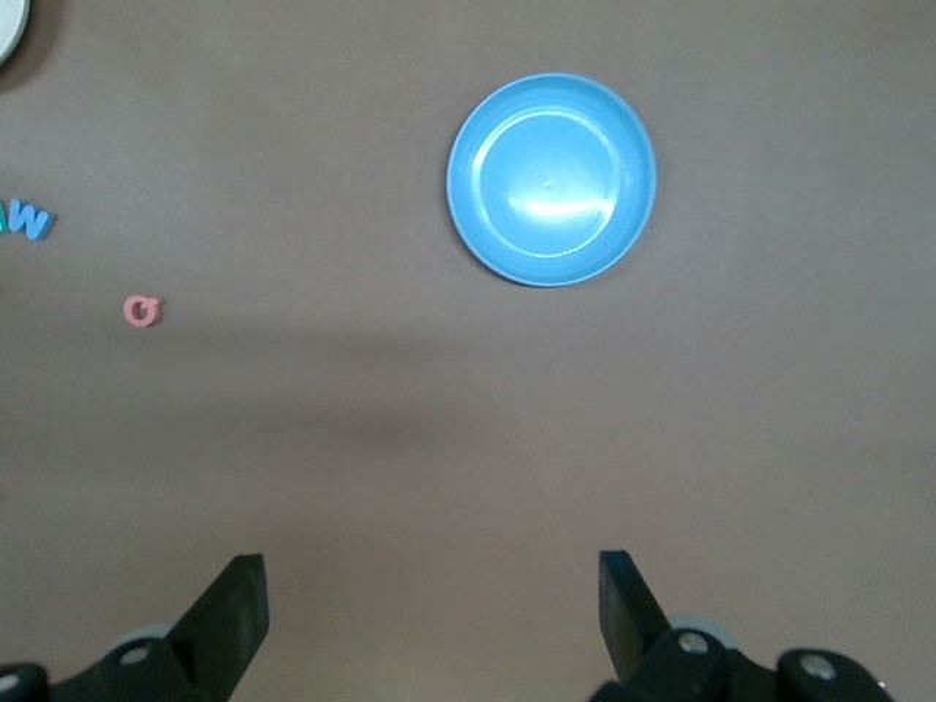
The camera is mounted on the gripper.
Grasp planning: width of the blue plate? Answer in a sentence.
The span of the blue plate from edge to edge is 7.8 inches.
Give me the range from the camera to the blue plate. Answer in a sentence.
The distance between the lens and the blue plate is 21.7 inches.
